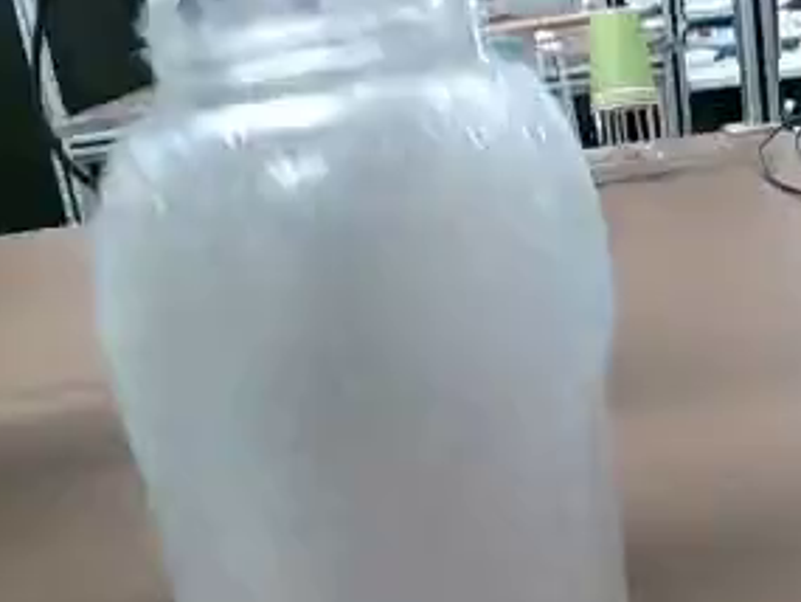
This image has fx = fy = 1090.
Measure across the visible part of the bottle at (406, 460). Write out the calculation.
Actual size ≈ 7.5 cm
Edges: (145, 482), (604, 444)
Size in pixels = √((604 − 145)² + (482 − 444)²) = 461 px
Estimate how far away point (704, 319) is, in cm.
72.2
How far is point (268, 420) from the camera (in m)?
0.16
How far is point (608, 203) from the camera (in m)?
1.10
